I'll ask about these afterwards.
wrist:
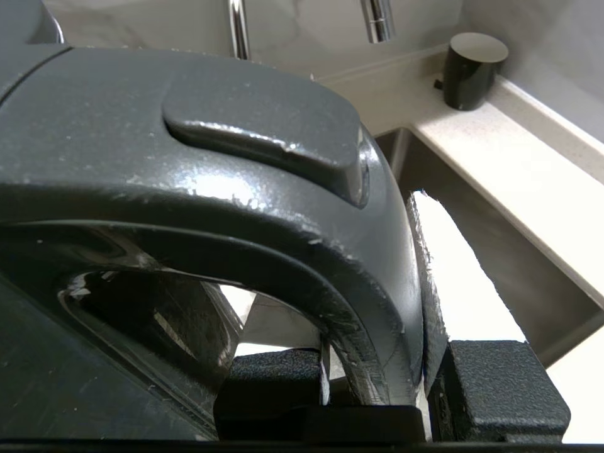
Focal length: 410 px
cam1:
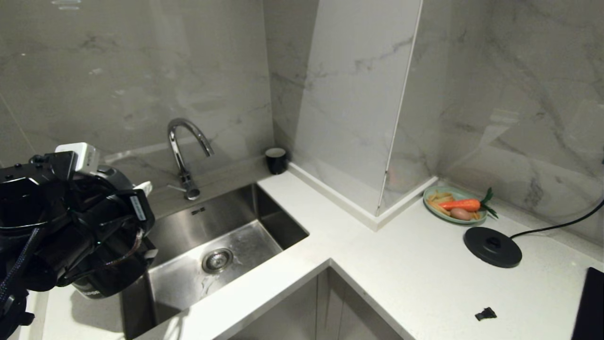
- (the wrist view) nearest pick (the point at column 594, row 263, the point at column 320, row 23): the point at column 594, row 263
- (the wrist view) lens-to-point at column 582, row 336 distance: 45 centimeters
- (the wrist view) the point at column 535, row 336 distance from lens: 48 centimeters
